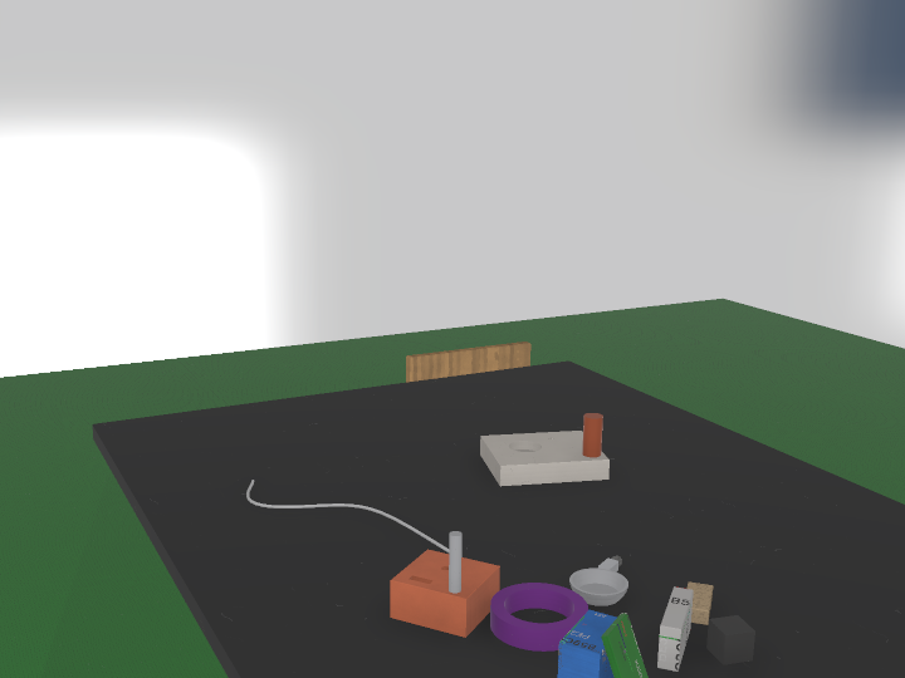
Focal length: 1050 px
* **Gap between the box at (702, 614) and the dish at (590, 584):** 6.4cm
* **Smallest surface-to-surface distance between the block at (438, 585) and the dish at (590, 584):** 8.3cm
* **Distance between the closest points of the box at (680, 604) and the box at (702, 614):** 1.5cm
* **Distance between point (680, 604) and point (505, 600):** 18.7cm
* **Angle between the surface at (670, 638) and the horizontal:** 90 deg
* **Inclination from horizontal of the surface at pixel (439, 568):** 2 deg
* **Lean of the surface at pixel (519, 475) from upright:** 0 deg
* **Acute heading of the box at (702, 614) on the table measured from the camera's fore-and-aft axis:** 17 deg
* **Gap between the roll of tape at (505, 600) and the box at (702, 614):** 10.6cm
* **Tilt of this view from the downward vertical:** 76 deg
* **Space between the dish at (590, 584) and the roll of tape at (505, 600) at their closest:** 1.5cm
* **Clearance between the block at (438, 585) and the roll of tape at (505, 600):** 0.6cm
